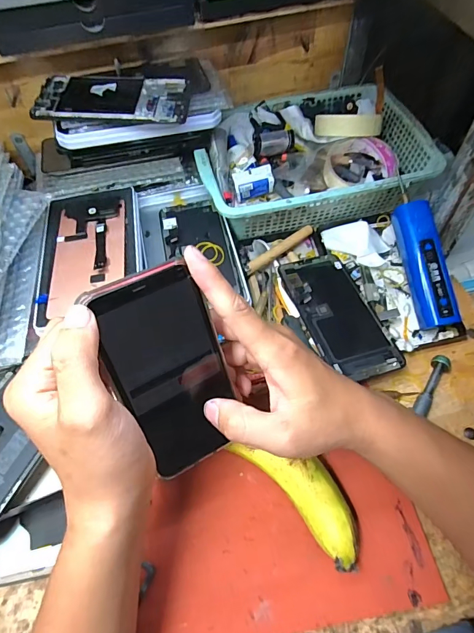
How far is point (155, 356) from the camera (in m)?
0.263
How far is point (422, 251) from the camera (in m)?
0.394
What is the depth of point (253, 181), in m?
0.459
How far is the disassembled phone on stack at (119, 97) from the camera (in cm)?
40.1
